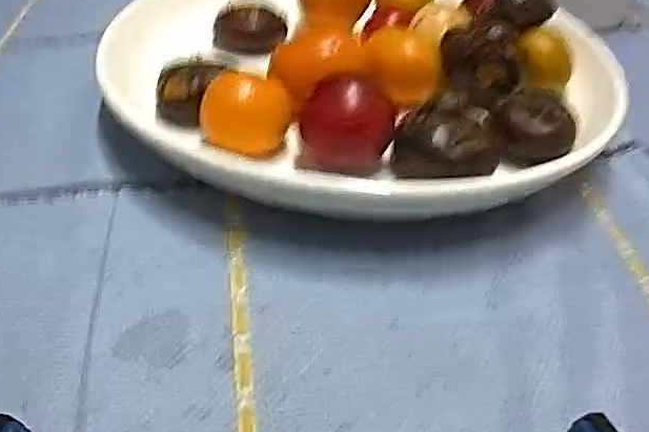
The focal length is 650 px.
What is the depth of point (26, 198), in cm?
26.3
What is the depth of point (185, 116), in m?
0.275
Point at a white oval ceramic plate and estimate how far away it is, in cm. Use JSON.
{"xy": [162, 26], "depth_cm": 33.6}
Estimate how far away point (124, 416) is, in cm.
18.5
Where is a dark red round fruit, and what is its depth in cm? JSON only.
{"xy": [349, 117], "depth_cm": 24.0}
